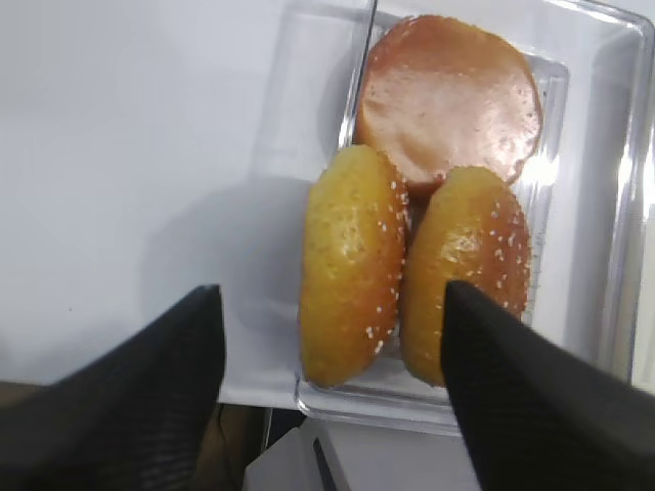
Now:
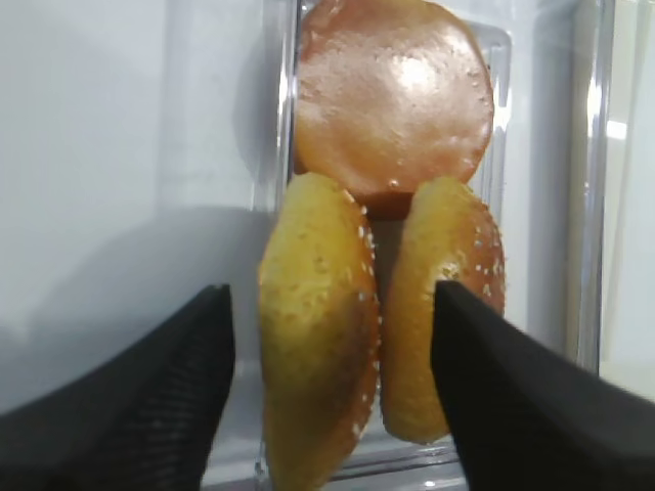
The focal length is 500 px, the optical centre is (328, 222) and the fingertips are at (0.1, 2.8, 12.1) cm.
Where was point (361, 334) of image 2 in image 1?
[381, 255]
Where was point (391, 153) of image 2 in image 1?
[441, 150]
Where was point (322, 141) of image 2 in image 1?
[382, 132]
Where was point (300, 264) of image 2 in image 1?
[339, 191]
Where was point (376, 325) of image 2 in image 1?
[398, 263]
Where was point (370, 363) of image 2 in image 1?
[389, 287]
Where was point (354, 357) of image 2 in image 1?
[373, 269]
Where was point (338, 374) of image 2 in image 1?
[357, 279]
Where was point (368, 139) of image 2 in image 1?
[422, 136]
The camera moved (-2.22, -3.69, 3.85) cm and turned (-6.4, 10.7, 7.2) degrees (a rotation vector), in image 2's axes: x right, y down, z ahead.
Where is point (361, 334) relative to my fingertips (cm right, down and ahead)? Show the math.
Same point in image 1: (381, 255)
Lens distortion: small
With the camera's turn undone = (381, 255) rotated by (6.4, -10.7, -7.2) degrees = (288, 198)
Shift in y = 198 - 334 = -136 px
Pixels from centre = 198 - 222 = -24 px
Depth = (focal length * move down - pixels from centre * move ahead) / shift = (500 * (-3.69) - (-24) * 3.85) / (-136) = (-1845 - (-92.4)) / (-136) = -1752.6 / (-136) = 12.9 cm
Right of the camera = (x - centre x) * depth / focal length = (361 - 328) * 12.9 / 500 = 0.9 cm
Down from the camera = (y - centre y) * depth / focal length = (334 - 222) * 12.9 / 500 = 2.9 cm
Offset = (right, down, depth) - fingertips = (0.9, 2.9, 12.9) - (0.1, 2.8, 12.1) = (0.8, 0.1, 0.8) cm
Between the fingers? maybe
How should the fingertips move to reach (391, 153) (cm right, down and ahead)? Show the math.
Same point in image 1: (441, 150)
Lens distortion: small
With the camera's turn undone = (441, 150) rotated by (6.4, -10.7, -7.2) degrees = (334, 86)
Shift in y = 86 - 153 = -67 px
Pixels from centre = 86 - 222 = -136 px
Depth = (focal length * move down - pixels from centre * move ahead) / shift = (500 * (-3.69) - (-136) * 3.85) / (-67) = (-1845 - (-523.6)) / (-67) = -1321.4 / (-67) = 19.7 cm
Right of the camera = (x - centre x) * depth / focal length = (391 - 328) * 19.7 / 500 = 2.5 cm
Down from the camera = (y - centre y) * depth / focal length = (153 - 222) * 19.7 / 500 = -2.7 cm
Offset = (right, down, depth) - fingertips = (2.5, -2.7, 19.7) - (0.1, 2.8, 12.1) = (2.4, -5.5, 7.6) cm
Between the fingers? no
